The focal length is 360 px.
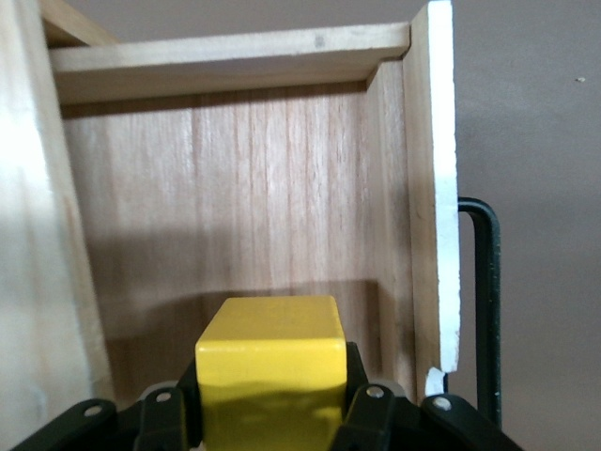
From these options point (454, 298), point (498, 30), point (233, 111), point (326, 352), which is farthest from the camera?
point (498, 30)

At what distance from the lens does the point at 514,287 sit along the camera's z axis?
32.6 centimetres

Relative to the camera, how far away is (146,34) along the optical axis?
1.014ft

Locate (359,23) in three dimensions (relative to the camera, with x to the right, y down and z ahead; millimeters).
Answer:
(47, -171, 304)

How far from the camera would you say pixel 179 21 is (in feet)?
1.006

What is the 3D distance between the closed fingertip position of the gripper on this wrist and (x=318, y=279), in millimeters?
48

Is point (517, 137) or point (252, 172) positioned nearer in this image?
point (252, 172)

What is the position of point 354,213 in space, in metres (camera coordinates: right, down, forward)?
(0.027, -0.007, 0.189)

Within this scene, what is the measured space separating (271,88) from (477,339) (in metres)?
0.170

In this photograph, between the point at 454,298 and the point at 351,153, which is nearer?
the point at 454,298

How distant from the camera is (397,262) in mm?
165

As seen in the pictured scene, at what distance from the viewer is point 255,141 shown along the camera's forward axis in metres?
0.185

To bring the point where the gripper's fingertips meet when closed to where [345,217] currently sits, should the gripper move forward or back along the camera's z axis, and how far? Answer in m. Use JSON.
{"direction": "forward", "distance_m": 0.026}

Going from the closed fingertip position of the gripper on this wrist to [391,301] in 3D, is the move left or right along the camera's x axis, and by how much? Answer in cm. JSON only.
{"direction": "right", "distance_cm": 5.3}

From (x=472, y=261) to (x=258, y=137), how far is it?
0.757 ft

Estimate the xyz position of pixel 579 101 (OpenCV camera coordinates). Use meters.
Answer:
(0.235, -0.107, 0.305)

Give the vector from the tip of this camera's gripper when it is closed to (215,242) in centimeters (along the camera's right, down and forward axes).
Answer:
(-3.5, -5.1, 2.8)

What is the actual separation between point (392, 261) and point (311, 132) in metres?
0.075

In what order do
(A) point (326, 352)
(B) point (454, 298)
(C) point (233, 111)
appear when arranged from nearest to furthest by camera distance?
(A) point (326, 352)
(B) point (454, 298)
(C) point (233, 111)

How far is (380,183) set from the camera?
17.1cm

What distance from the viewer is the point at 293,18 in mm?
304

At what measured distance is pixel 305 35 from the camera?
0.138 m

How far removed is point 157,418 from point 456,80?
1.055 ft

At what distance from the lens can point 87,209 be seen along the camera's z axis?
19.0cm

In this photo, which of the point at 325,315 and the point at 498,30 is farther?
the point at 498,30

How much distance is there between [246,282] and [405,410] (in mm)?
107

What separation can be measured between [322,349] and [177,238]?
0.110 meters
